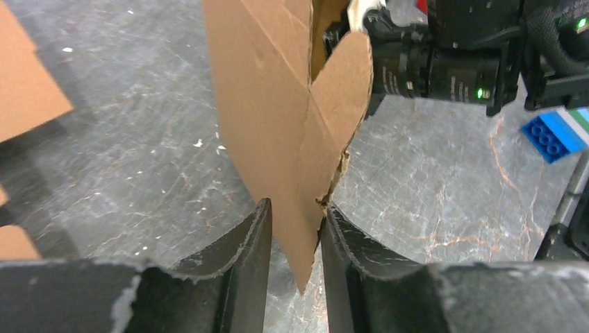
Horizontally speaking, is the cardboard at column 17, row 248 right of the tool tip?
No
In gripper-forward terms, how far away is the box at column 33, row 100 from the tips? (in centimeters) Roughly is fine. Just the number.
12
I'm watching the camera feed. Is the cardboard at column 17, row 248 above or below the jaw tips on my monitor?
Below
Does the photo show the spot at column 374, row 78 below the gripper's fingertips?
No
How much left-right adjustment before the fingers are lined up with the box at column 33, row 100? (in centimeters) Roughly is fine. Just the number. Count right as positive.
-22
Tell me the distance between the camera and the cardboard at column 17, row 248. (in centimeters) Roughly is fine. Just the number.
20
